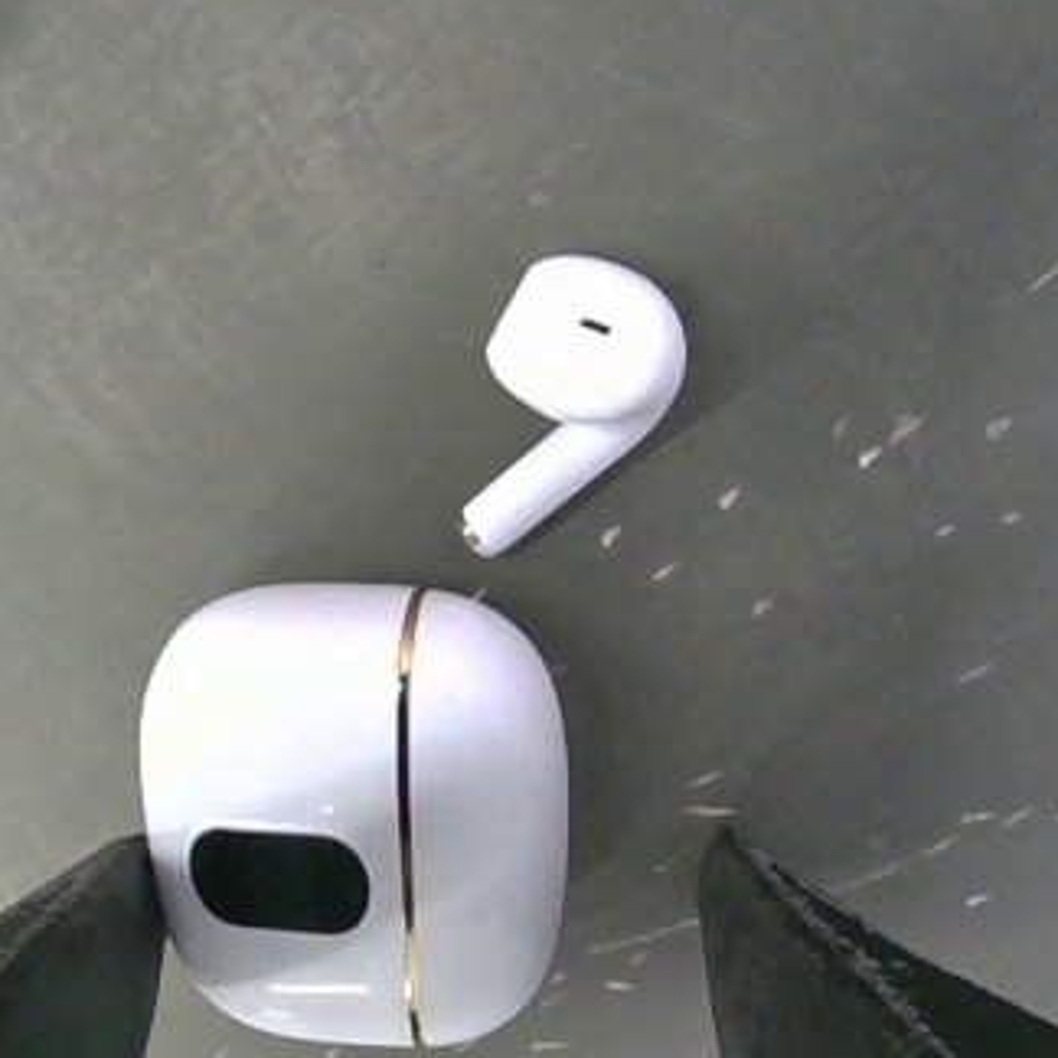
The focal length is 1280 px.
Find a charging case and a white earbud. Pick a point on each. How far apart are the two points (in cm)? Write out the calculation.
Charging case: at (351, 749), depth: about 12.5 cm
White earbud: at (589, 347), depth: about 11.5 cm
Difference in the image plane: about 4.3 cm
Depth difference = 12.5 - 11.5 = 1.0 cm
Distance = sqrt(difference in the image plane^2 + depth difference^2) = sqrt(4.3^2 + 1.0^2) = 4.4 cm
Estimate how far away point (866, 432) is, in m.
0.127
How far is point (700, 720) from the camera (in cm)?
14.3
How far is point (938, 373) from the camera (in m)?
0.124
